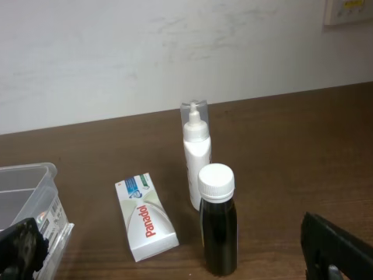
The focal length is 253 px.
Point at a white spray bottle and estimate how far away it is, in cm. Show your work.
Position in the image: (197, 155)
Opposite edges: (185, 157), (211, 154)
Span in the image = sqrt((211 - 185)^2 + (157 - 154)^2) = 26 px
Physical span: about 2.9 cm
Depth = focal length * physical span / span in the image = 253 * 2.9 / 26 = 28.2 cm
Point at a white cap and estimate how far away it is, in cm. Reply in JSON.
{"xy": [216, 183], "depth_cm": 20.3}
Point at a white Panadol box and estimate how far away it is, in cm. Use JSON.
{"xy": [145, 216], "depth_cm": 29.9}
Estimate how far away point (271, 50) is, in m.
0.56
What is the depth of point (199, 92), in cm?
61.9
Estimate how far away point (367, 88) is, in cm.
55.6
